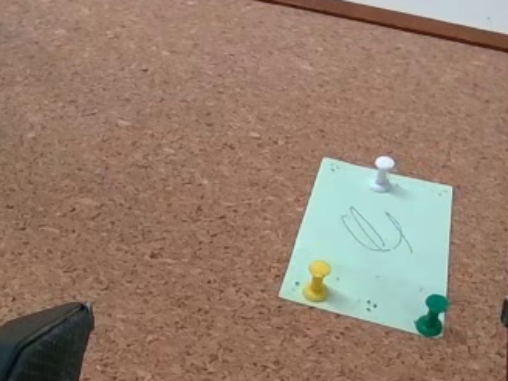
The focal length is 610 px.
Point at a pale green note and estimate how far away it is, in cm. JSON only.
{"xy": [381, 240], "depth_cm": 20.6}
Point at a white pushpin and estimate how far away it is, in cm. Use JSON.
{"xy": [381, 163], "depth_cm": 21.7}
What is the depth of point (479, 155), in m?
0.246
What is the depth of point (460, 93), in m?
0.279
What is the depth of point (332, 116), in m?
0.257
